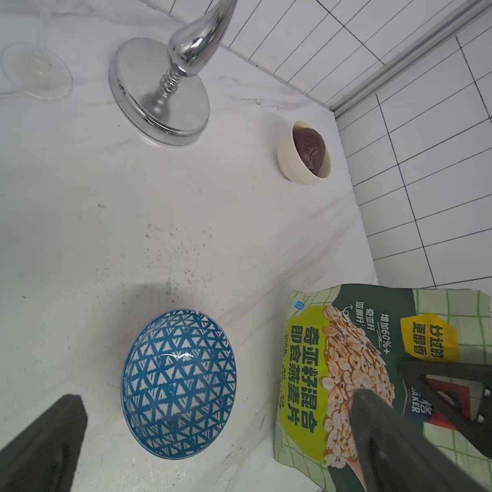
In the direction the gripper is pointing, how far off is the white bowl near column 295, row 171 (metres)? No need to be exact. 0.42m or so.
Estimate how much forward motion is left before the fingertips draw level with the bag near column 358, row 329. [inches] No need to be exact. Approximately 6in.
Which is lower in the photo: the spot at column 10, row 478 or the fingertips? The spot at column 10, row 478 is lower in the photo.
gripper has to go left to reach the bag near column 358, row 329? No.
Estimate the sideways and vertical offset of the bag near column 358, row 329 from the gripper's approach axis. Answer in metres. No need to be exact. Go 0.16m to the right and 0.11m down.
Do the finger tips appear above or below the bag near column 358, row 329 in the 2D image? The finger tips appear below the bag near column 358, row 329 in the 2D image.
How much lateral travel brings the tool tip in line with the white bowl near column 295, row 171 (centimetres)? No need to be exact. My estimate is 16cm to the right.
